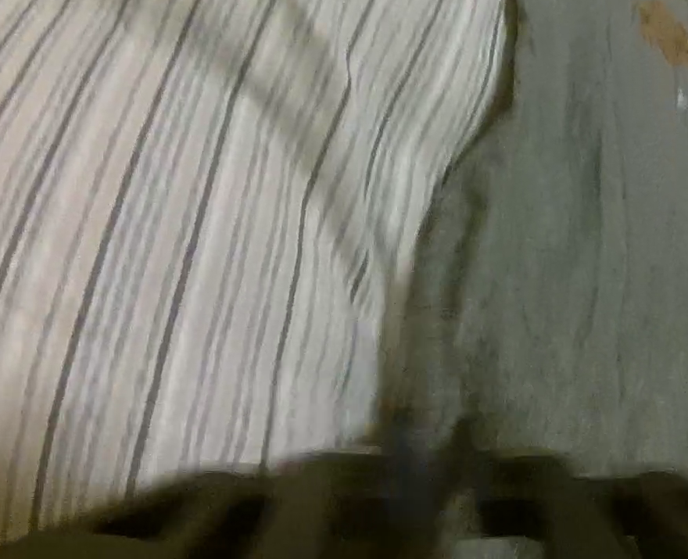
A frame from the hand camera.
Is pixel (248,146) more than 0.3 meters from where the picture was taken? Yes or no? -> No
Camera distance of pixel (196,331)? Report lengths in metres. No need to be exact. -> 0.13
Estimate how far from the lens pixel (24,55) is. Report lengths in metres. No need to be exact. -> 0.12
Determine the additional camera distance of pixel (496,75) over pixel (286,286). Report lengths in metres. No need to be exact. -> 0.05
Depth estimate for pixel (275,324), please. Report lengths in metres. No need to be exact. -> 0.14
If I'm looking through this camera, how far away is pixel (191,161)? Report lengths in metres. No need to be exact. -> 0.14
Pixel (496,75) and pixel (24,55): distance? Report lengths in metres. No need to be exact. -> 0.15
